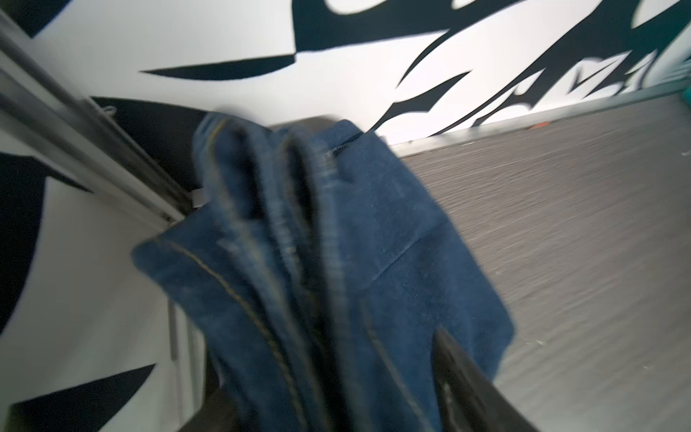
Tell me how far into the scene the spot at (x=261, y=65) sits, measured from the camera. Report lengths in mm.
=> Around 187 mm.
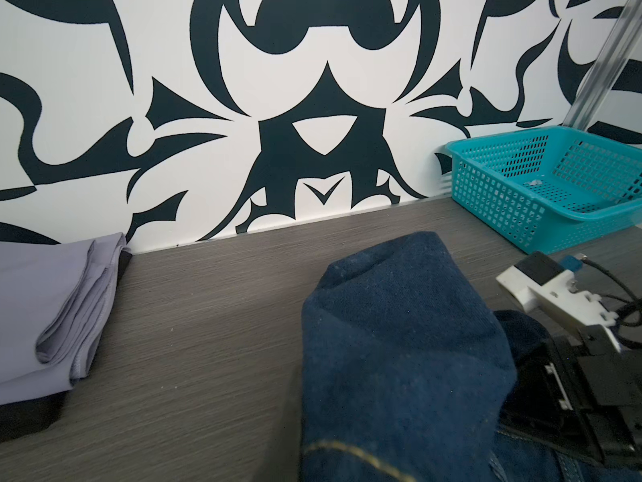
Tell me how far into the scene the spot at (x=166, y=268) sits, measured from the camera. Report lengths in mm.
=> Around 417 mm.
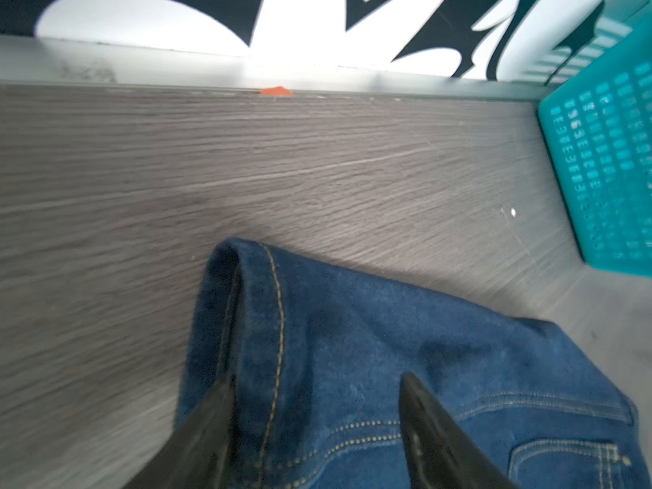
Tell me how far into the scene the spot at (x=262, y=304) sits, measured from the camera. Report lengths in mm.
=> Around 105 mm.
